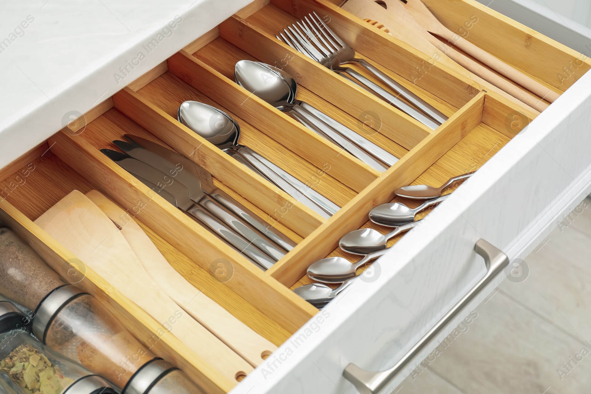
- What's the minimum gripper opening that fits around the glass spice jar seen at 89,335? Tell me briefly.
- Around 4.8 centimeters across.
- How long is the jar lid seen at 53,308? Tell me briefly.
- Around 4.9 centimeters long.
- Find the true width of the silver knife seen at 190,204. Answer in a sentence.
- It measures about 2.1 centimeters.
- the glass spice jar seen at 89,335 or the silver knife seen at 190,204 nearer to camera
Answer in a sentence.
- The glass spice jar is nearer.
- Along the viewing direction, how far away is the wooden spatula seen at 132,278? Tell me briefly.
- Close to 72.9 centimeters.
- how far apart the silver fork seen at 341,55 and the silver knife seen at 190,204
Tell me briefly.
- approx 24.9 centimeters
